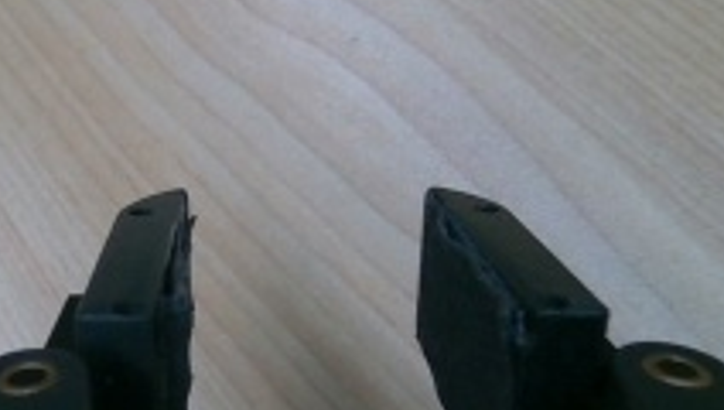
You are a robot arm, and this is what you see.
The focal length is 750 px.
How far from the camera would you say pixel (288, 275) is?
0.145 m
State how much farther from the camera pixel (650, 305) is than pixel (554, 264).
0.065 m
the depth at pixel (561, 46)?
0.165 m
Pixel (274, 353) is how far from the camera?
0.139 m
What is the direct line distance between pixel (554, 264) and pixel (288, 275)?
0.073 m
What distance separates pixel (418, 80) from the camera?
0.161 m
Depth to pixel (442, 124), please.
0.157 m
